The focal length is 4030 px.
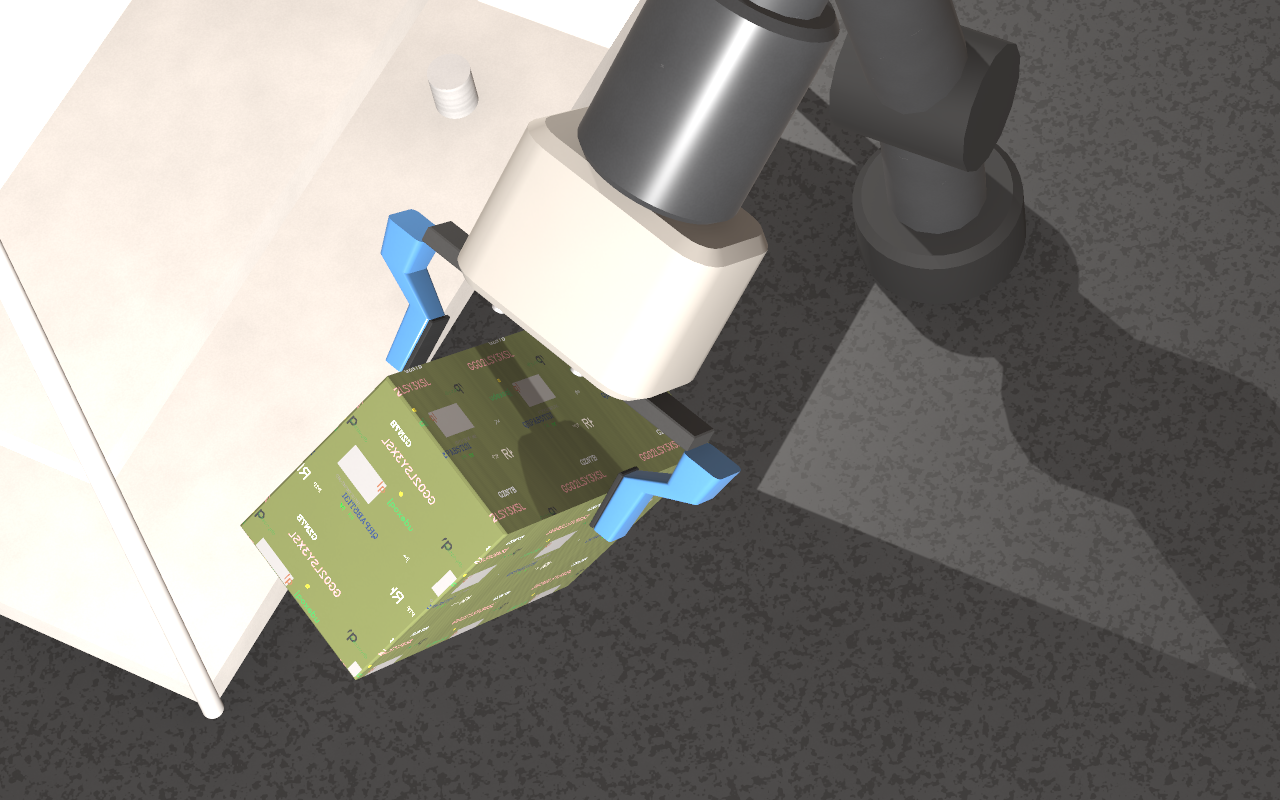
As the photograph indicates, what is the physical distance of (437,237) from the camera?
1.312m

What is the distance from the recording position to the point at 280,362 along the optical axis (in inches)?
66.47

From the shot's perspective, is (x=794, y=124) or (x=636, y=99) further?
(x=794, y=124)

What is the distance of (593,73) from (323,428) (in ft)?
0.668

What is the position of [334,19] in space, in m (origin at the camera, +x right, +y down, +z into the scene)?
(-0.118, -0.146, 1.552)

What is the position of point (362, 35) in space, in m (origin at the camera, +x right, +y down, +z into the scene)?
(-0.106, -0.140, 1.546)

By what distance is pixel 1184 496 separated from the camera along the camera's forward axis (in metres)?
1.618

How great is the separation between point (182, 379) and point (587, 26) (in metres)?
0.239

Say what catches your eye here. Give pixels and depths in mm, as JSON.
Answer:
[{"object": "box", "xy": [451, 499], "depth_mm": 1255}]

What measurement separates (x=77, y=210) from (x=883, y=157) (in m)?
0.332

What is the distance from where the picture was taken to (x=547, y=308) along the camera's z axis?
1.273 meters

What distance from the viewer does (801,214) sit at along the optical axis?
5.612 ft

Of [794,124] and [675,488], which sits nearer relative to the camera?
[675,488]

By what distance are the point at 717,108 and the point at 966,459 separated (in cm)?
43.6

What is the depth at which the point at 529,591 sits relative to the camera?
1.360 m

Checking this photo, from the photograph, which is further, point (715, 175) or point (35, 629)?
point (35, 629)

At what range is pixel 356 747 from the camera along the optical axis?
1607 mm

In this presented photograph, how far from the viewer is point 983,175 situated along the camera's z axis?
1.645 m
